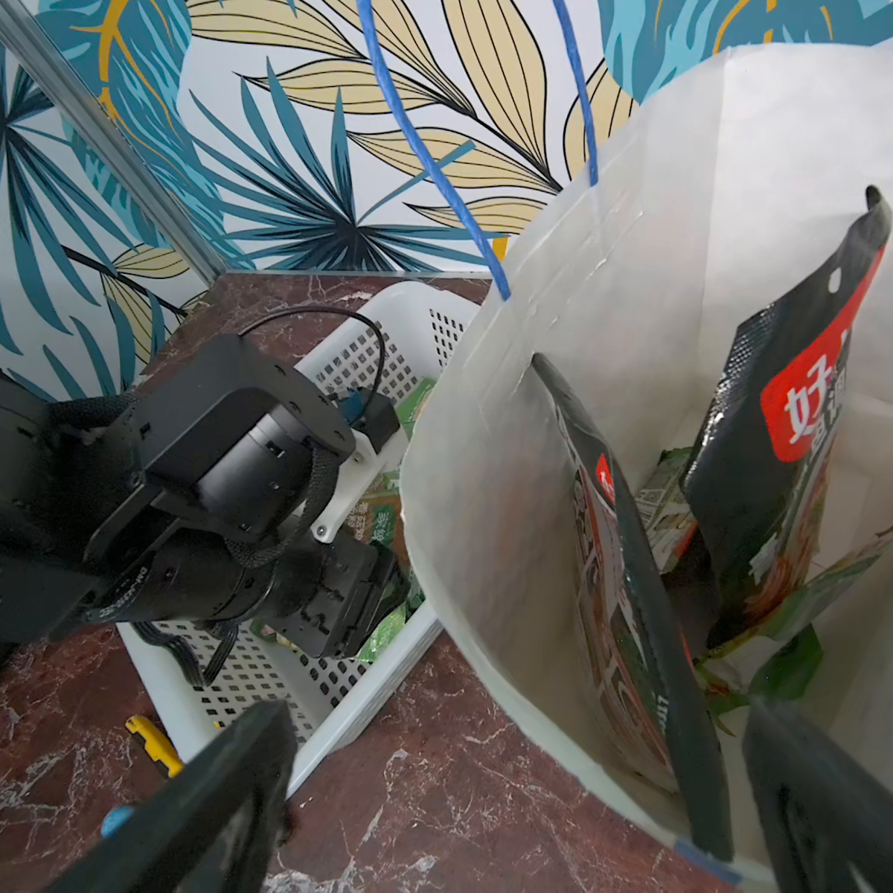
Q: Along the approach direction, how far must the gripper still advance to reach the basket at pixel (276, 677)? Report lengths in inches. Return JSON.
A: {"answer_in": 8.5}
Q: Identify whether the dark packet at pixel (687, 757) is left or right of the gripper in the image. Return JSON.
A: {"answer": "right"}
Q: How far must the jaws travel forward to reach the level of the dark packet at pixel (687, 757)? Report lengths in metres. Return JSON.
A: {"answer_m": 0.023}
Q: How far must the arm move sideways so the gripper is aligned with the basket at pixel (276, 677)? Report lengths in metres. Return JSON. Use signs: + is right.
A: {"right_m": -0.192}
